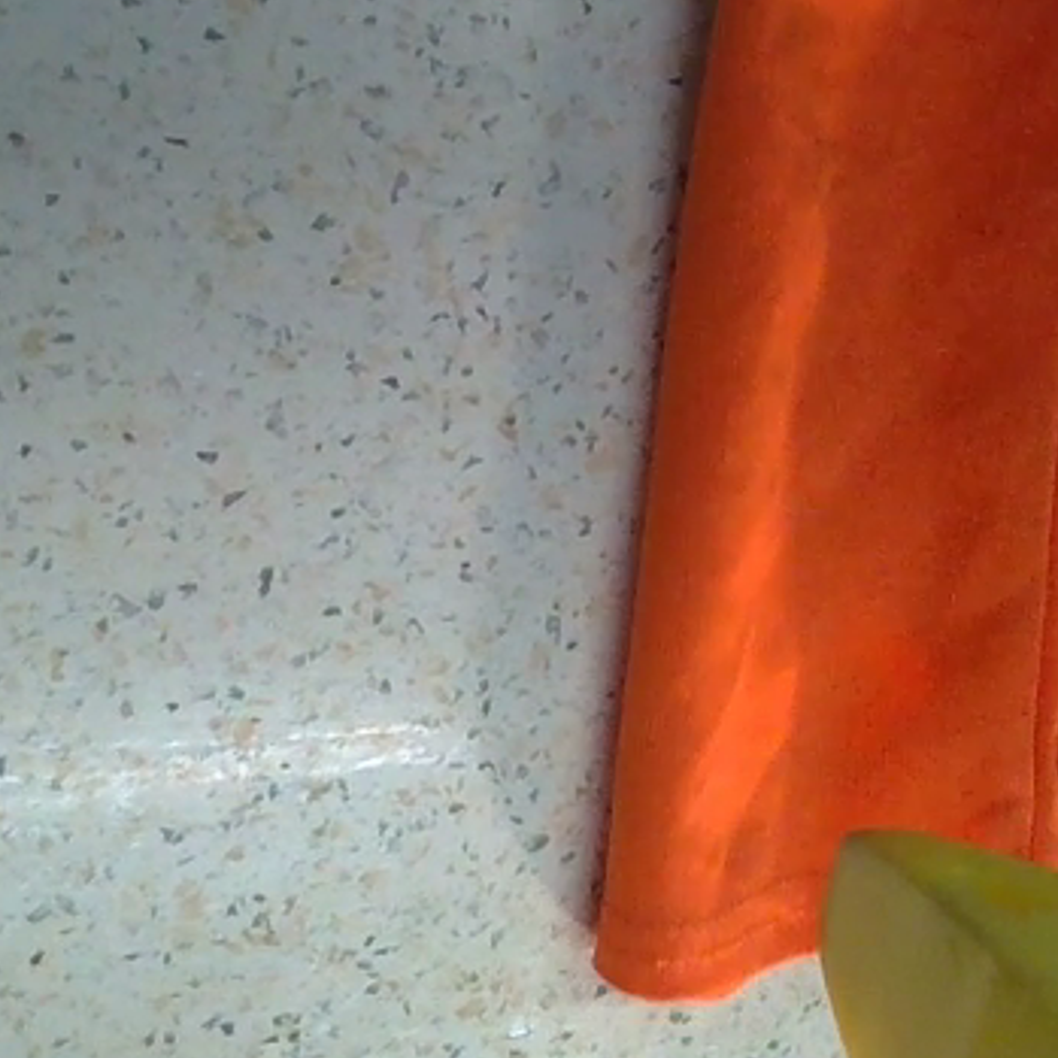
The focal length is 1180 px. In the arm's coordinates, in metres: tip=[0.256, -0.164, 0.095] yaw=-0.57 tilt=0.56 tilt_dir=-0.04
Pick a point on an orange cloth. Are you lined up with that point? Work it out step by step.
Orange cloth: at (983, 553)
Where the gripper would land: (89, 597)
Gap right in the picture ≈ 0.168 m
Gap up in the picture ≈ -0.012 m (measured parallel to the ground, though from here the point appears above the landing spot)
Picture right, in the arm's axes = (cos(yaw), sin(yaw)) = (cos(-0.57), sin(-0.57)) = (0.842, -0.540)
Picture up, in the arm's axes = (-sin(yaw), cos(yaw)) = (0.540, 0.842)
Move = gap right × picture right + gap up × picture up = 0.168 × (0.842, -0.540) + (-0.012) × (0.540, 0.842) = (0.135, -0.101) m
Goal = tip + move = (0.256, -0.164) + (0.135, -0.101) = (0.391, -0.265) m
Distance to move = √(0.135² + (-0.101)²) = 0.169 m
Lined up (within 0.02 m)? 0.169 ≥ 0.02, so no
